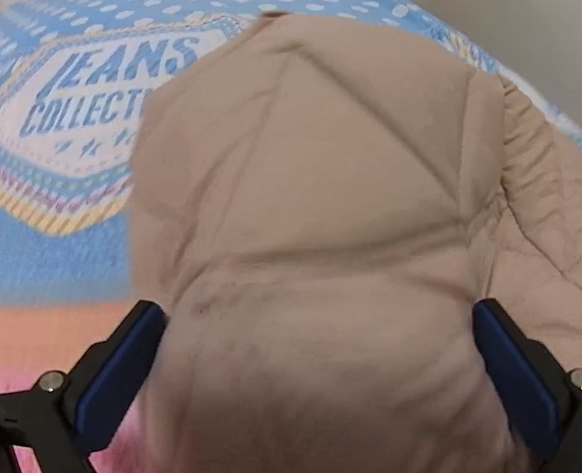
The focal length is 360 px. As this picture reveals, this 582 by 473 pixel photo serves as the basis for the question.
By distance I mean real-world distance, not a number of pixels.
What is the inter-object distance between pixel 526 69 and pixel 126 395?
1573 mm

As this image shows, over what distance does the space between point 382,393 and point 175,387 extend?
0.192 ft

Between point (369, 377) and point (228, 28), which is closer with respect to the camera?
point (369, 377)

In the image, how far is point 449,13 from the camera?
139.2 centimetres

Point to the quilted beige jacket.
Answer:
[324,175]

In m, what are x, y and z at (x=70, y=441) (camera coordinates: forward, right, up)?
(0.051, -0.042, -0.040)

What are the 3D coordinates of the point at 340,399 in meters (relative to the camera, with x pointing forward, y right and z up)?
(0.091, 0.013, -0.045)

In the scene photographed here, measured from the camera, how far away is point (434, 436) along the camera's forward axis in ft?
0.28

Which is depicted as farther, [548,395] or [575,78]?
[575,78]

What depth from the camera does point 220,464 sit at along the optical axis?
0.285ft

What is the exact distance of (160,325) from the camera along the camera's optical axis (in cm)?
10.7

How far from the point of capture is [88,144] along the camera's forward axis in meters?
0.23

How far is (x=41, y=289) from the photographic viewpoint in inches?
5.94

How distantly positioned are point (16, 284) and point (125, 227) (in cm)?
7.3

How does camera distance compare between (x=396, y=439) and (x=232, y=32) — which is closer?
(x=396, y=439)

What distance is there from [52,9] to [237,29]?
42.7cm

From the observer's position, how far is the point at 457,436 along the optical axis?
0.08m

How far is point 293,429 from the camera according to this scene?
0.09 meters
